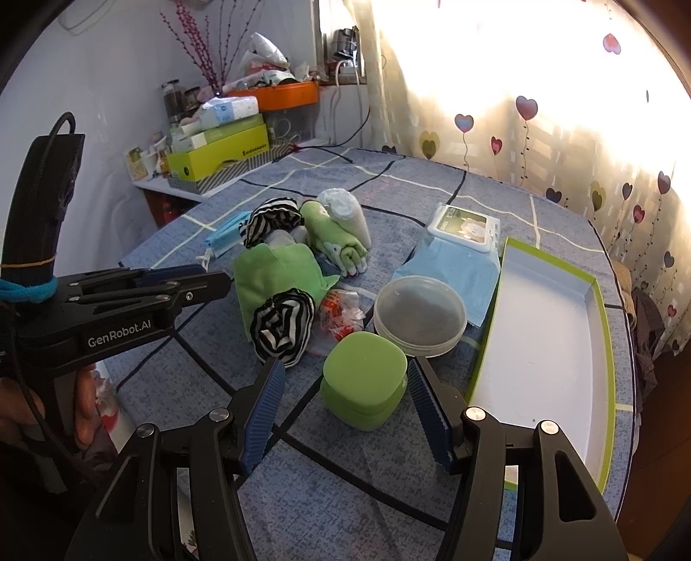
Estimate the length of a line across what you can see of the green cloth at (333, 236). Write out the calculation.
Actual size ≈ 3.6 cm
Edges: (320, 252), (342, 228)
Apparent size = √((342 − 320)² + (252 − 228)²) = 33 px
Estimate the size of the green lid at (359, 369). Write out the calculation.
Actual size ≈ 4.7 cm
Edges: (330, 352), (396, 391)
Apparent size = √((396 − 330)² + (391 − 352)²) = 77 px
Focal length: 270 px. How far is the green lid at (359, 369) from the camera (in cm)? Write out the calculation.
Depth = focal length × actual size ÷ apparent size = 270 × 4.7 ÷ 77 = 16.5 cm
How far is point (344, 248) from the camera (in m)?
0.27
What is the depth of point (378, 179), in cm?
49.3
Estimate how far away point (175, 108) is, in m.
0.76
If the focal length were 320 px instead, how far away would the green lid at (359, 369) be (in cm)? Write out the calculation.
Depth = focal length × actual size ÷ apparent size = 320 × 4.7 ÷ 77 = 19.5 cm
